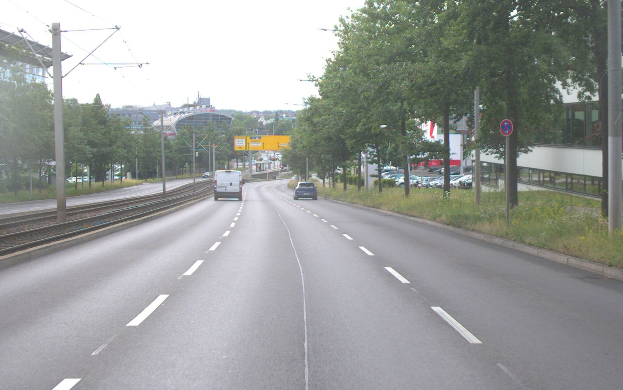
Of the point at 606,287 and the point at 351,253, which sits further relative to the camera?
the point at 351,253

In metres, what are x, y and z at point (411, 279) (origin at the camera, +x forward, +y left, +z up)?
(16.85, -1.55, -1.33)

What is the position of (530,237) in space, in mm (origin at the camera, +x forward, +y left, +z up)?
(24373, -4836, -1000)

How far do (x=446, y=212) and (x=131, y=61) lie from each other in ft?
44.4

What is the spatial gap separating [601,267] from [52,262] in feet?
30.1

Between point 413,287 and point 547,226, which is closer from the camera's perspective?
point 413,287

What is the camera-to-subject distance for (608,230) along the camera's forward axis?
22812mm

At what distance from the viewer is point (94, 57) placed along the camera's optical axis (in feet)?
138

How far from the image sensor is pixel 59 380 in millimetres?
8294

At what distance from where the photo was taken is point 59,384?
818 cm

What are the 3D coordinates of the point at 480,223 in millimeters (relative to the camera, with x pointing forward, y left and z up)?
(31205, -4798, -902)

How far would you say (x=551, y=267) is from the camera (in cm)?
1945

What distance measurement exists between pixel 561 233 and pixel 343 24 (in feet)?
146

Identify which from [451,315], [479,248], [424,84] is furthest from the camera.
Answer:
[424,84]

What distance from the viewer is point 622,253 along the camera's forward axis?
59.4 feet

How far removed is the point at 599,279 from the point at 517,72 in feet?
47.1

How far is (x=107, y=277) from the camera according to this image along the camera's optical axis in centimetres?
1655

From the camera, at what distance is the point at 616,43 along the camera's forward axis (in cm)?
2206

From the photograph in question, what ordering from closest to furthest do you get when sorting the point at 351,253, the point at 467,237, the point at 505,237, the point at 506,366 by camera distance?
the point at 506,366 < the point at 351,253 < the point at 505,237 < the point at 467,237

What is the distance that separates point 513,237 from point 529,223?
813 mm

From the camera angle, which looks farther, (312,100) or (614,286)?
(312,100)

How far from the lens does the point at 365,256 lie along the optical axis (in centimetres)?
2166

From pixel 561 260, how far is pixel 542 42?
9.53 m
